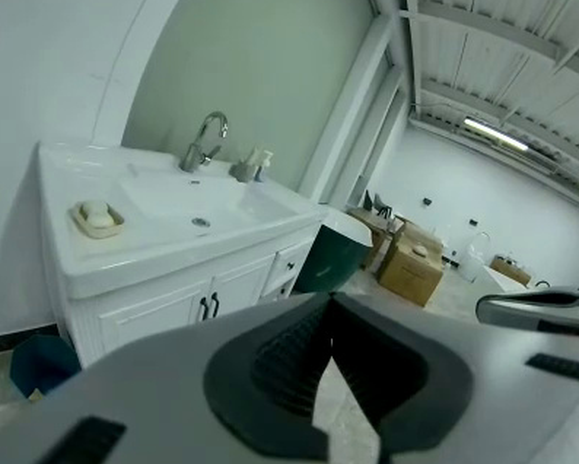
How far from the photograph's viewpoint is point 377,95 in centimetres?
250.5

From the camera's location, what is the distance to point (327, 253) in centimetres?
144.9

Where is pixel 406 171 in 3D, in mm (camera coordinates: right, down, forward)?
(2527, -1266, 4199)

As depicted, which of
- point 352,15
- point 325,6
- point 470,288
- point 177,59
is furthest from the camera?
point 470,288

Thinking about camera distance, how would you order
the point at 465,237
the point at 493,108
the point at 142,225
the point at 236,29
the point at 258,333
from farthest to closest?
the point at 465,237 → the point at 493,108 → the point at 236,29 → the point at 142,225 → the point at 258,333

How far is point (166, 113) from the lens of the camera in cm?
80.2

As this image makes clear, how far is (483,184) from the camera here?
3.481 metres

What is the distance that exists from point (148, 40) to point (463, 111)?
14.973 ft

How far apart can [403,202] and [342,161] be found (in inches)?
98.21

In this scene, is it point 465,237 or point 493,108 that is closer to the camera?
point 493,108

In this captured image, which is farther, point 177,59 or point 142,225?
point 177,59

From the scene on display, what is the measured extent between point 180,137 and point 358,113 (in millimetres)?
2209

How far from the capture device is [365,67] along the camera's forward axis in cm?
162.6

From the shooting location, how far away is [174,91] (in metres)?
0.765

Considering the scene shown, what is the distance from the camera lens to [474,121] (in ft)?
8.395

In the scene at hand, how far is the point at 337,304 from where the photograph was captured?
0.342ft

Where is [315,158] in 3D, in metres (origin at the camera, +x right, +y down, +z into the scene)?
(0.241, -0.700, 1.996)

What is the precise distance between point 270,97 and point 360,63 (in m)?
1.202

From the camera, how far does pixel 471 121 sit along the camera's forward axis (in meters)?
2.601

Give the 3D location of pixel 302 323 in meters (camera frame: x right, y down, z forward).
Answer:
(0.005, 0.039, 0.092)

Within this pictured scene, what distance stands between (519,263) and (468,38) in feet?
15.613

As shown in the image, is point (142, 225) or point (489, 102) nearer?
point (142, 225)

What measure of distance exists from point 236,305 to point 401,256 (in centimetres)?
194.1
